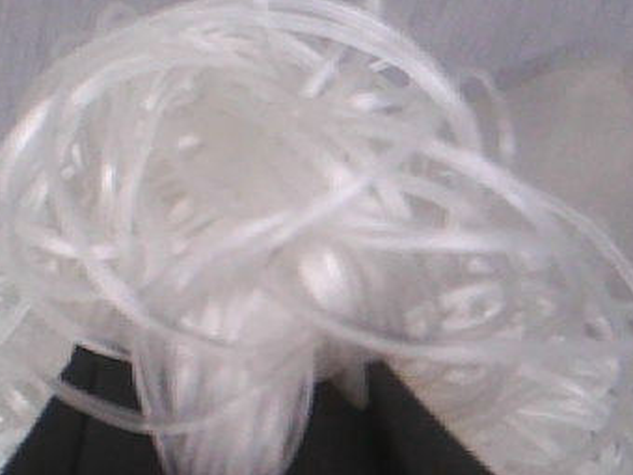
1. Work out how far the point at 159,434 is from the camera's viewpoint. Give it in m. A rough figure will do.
It's roughly 0.09 m from the lens.
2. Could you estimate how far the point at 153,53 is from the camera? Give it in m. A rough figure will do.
Its depth is about 0.12 m.
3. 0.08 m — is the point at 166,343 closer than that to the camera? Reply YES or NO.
NO
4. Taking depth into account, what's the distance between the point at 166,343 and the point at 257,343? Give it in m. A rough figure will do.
~0.01 m
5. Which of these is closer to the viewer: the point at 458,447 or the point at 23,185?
The point at 458,447 sits closer.
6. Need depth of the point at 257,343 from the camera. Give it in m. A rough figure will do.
Maybe 0.10 m.
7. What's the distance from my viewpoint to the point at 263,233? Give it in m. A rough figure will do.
I'd estimate 0.11 m.
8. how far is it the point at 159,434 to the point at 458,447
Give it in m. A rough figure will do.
Just about 0.03 m.
